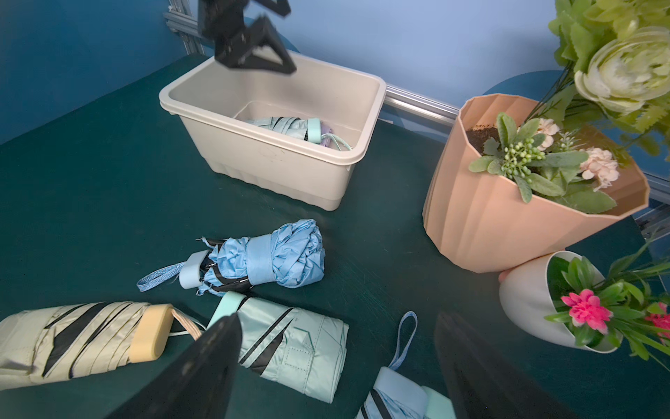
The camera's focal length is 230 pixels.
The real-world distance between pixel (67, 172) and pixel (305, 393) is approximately 52.5 centimetres.
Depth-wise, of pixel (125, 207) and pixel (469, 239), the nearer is pixel (469, 239).
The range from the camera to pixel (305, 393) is 25.2 centimetres.
